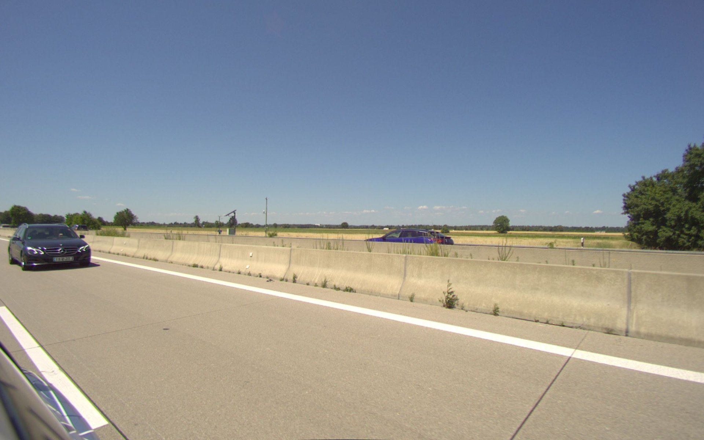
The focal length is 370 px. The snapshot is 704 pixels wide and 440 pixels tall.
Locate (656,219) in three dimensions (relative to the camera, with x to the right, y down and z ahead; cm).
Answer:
(2181, 6, 2578)

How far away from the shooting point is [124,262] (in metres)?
14.3

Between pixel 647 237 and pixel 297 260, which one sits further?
pixel 647 237

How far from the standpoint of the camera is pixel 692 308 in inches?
175

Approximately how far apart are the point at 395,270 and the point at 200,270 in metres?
7.12

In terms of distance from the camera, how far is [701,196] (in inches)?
950

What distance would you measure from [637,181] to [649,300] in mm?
31448

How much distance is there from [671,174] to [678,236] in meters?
5.59

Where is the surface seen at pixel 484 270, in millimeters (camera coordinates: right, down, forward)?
(2318, 845, 6164)

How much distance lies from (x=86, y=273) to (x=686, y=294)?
547 inches

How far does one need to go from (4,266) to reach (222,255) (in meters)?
8.91

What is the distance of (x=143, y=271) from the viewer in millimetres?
11403

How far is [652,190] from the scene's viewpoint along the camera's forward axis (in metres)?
25.9

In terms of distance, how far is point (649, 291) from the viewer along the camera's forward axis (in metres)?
4.71

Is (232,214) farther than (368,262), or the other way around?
(232,214)

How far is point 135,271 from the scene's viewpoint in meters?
11.5

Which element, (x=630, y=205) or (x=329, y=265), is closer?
(x=329, y=265)

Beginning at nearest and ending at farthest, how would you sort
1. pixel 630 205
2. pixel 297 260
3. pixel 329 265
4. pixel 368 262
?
pixel 368 262
pixel 329 265
pixel 297 260
pixel 630 205

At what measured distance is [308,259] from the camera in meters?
9.01

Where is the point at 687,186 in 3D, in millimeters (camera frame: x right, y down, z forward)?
(24246, -2236, 25996)

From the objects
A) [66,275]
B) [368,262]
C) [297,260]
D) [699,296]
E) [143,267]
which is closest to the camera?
[699,296]

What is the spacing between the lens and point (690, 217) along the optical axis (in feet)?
77.9

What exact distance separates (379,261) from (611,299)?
3937mm
